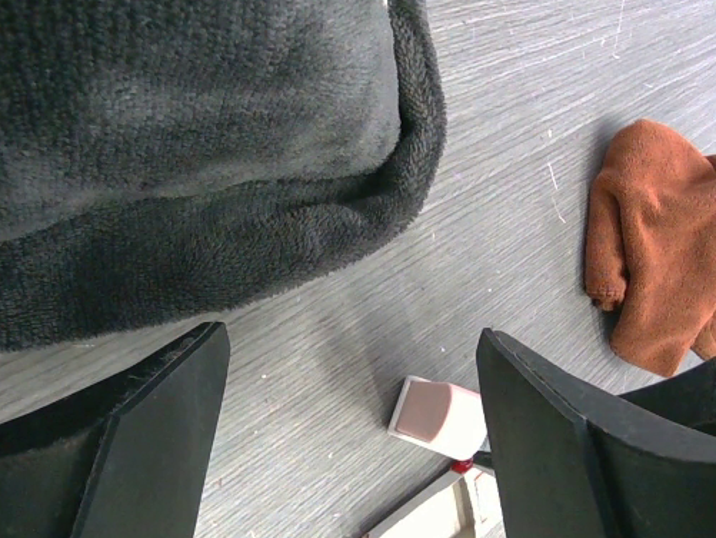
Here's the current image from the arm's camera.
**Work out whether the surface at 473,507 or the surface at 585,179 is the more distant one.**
the surface at 585,179

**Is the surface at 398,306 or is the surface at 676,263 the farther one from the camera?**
the surface at 676,263

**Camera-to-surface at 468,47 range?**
11 inches

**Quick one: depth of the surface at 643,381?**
16 inches

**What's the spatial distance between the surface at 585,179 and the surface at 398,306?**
7 inches

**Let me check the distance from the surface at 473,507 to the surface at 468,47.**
9 inches

